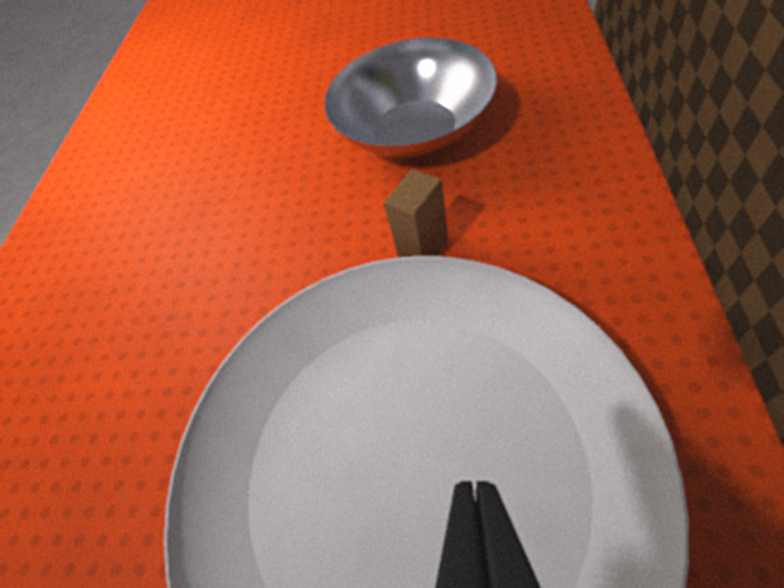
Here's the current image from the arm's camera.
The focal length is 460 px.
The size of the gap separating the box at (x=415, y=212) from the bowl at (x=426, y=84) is 44 millimetres.
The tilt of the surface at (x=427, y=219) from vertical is 0°.
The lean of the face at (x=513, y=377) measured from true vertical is 90°.
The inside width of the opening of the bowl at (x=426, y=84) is 139 millimetres.
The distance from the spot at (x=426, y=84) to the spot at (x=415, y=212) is 203 millimetres.
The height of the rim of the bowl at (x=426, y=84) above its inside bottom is 38 millimetres.
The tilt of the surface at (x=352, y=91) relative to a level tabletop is 51°.
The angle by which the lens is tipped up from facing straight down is 34°.
